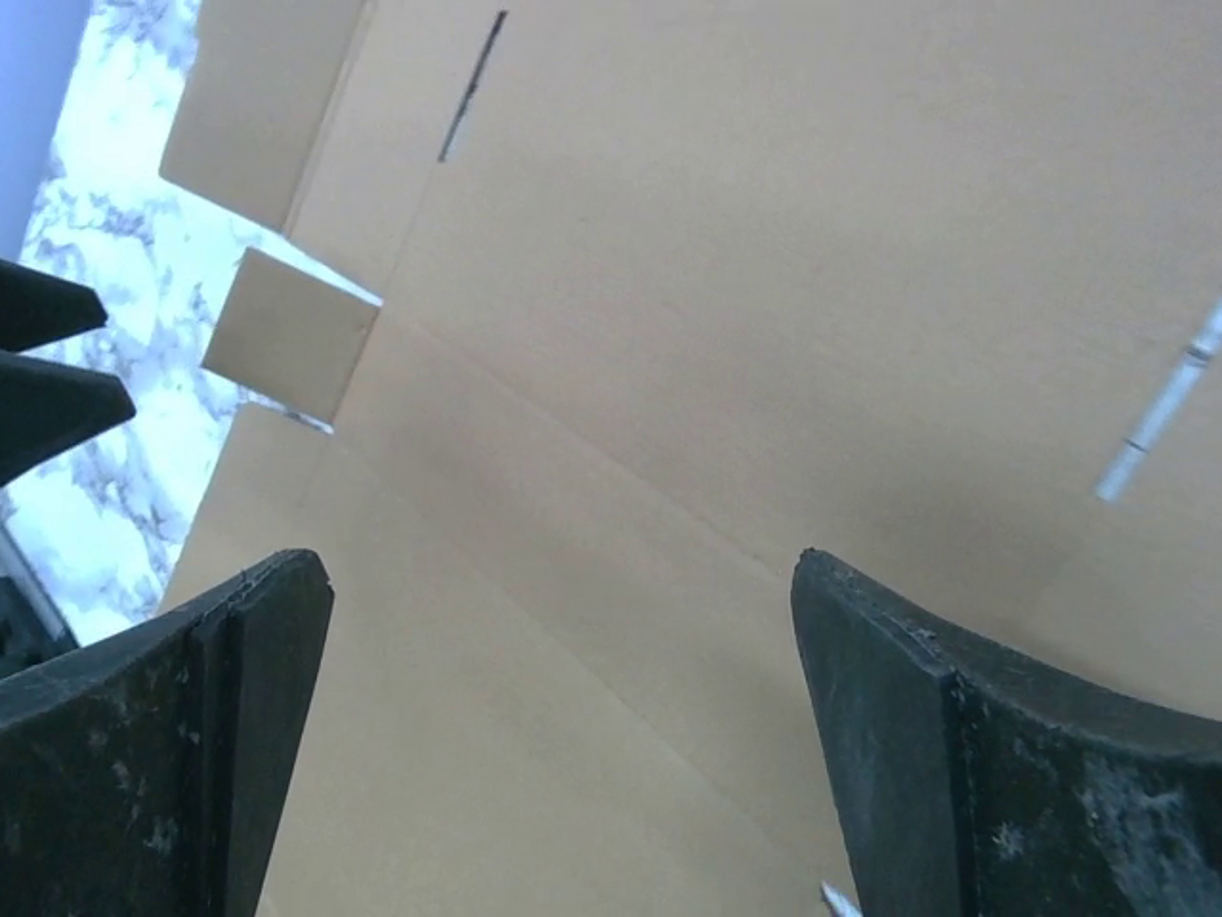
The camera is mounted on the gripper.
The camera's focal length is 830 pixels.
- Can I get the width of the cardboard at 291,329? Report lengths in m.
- Approx. 0.057m
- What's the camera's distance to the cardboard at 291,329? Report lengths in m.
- Approx. 0.347m
